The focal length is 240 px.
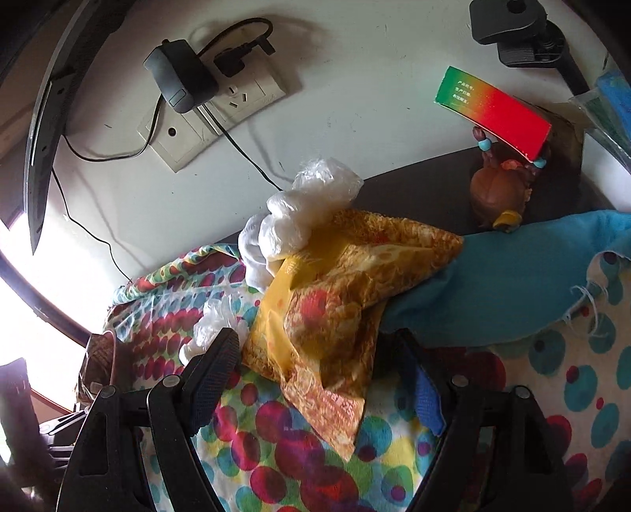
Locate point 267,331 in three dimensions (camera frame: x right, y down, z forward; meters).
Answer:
(-0.029, 0.040, 0.144)

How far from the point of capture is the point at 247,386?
0.531 feet

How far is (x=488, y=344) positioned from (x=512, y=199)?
0.285 feet

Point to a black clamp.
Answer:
[512,23]

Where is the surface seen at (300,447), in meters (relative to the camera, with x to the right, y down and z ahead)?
(-0.009, 0.108, 0.116)

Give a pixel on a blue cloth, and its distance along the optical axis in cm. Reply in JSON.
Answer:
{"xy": [512, 275], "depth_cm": 10.7}

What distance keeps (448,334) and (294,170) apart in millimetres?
223

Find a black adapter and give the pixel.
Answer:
(177, 75)

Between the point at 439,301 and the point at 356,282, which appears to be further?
the point at 439,301

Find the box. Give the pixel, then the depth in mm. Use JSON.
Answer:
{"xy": [492, 114], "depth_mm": 91}

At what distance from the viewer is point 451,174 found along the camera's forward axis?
0.188 metres

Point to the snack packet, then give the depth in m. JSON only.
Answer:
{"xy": [335, 299], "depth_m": 0.100}

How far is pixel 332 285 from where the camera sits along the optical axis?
0.347ft

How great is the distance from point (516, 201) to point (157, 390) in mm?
200

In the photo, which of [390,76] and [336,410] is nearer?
[336,410]

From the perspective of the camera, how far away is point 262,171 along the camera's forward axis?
0.253 meters

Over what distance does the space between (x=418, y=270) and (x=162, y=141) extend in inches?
11.48

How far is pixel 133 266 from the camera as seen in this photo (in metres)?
0.432

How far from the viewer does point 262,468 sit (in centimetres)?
11.4

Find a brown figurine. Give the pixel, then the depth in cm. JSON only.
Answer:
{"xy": [499, 189], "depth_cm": 11.1}

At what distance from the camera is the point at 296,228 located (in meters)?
0.132

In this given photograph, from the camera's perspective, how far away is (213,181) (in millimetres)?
269

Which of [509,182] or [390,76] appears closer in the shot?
[509,182]
